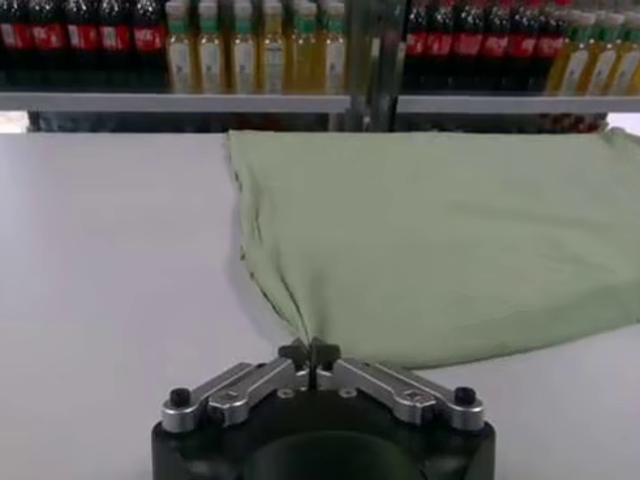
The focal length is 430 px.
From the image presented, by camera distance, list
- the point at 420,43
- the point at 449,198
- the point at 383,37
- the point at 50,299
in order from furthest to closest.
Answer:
the point at 420,43
the point at 383,37
the point at 449,198
the point at 50,299

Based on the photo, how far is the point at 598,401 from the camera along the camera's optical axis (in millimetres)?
236

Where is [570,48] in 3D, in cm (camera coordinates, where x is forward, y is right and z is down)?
(112.9, 62.8, -48.1)

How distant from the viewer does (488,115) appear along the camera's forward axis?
1.42 m

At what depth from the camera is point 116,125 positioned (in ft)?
3.91

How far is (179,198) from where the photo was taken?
38.7 centimetres

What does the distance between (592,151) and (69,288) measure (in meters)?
0.61

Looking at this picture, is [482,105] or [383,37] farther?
[482,105]

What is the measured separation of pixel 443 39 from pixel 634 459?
1.05 m

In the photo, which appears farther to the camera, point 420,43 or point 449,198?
point 420,43

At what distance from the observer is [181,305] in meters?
0.27

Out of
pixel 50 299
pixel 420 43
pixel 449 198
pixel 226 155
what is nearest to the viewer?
pixel 50 299

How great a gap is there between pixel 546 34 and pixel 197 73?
86.3 cm

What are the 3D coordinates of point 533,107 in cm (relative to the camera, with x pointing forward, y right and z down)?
(116.6, 55.7, -34.6)

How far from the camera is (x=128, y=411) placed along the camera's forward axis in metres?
0.20

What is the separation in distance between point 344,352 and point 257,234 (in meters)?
0.14

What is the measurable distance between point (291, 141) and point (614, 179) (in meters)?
0.37

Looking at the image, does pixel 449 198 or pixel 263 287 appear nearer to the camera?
pixel 263 287

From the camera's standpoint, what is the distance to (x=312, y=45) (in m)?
1.02

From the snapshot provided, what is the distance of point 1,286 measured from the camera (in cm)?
26.4

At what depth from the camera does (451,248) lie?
35.2 centimetres

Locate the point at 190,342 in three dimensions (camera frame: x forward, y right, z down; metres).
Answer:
(0.241, -0.075, 0.059)

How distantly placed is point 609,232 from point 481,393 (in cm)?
24.3
